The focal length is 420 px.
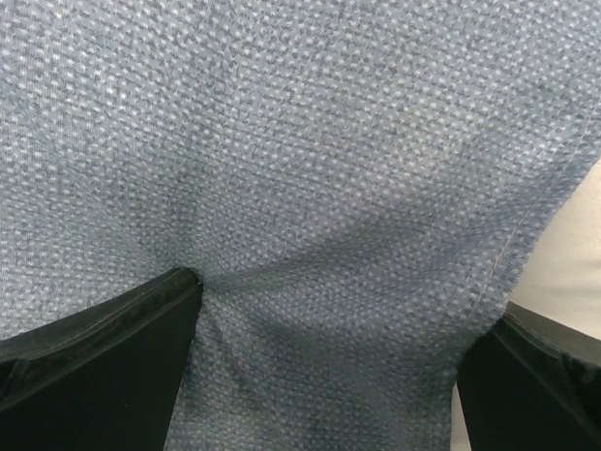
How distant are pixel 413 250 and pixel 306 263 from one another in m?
0.028

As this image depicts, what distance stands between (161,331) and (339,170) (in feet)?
0.216

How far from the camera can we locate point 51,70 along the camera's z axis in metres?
0.109

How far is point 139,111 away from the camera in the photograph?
0.108 meters

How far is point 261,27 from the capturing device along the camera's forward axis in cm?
10.0

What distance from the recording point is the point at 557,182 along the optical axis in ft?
0.304

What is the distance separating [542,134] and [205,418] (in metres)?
0.117

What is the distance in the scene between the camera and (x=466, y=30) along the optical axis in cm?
9.4

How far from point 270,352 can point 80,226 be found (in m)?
0.064

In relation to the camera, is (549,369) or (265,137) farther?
(265,137)

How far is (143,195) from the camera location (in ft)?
0.385

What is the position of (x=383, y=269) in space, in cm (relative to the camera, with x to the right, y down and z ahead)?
(2.2, 1.1, 10.7)

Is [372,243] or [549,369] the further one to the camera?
[372,243]

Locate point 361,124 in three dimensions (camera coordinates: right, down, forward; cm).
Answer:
(1.5, -2.4, 9.9)

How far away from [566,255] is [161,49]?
0.128 metres

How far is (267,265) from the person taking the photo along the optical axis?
115 millimetres

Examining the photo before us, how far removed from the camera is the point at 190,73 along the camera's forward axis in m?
0.105

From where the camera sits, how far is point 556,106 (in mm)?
93

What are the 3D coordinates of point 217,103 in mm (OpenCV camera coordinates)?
(-20, -30, 106)
